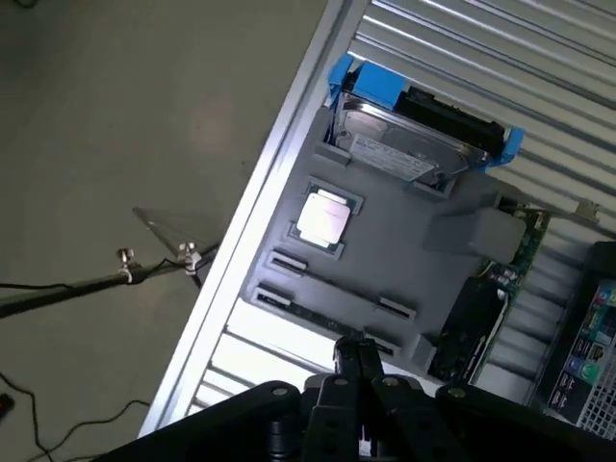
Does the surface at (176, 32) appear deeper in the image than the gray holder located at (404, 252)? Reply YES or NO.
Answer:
YES
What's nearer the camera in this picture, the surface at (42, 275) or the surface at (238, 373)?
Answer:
The surface at (238, 373), by the look of it.
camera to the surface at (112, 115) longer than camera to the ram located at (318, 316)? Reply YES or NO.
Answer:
YES
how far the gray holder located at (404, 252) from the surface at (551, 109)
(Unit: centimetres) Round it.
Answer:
Best guess: 20cm.
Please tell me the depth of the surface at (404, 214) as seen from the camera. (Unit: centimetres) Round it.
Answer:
Close to 36cm.
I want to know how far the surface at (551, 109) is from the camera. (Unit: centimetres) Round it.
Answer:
Roughly 37cm from the viewpoint.
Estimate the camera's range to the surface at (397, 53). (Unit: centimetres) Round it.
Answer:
38cm or so.
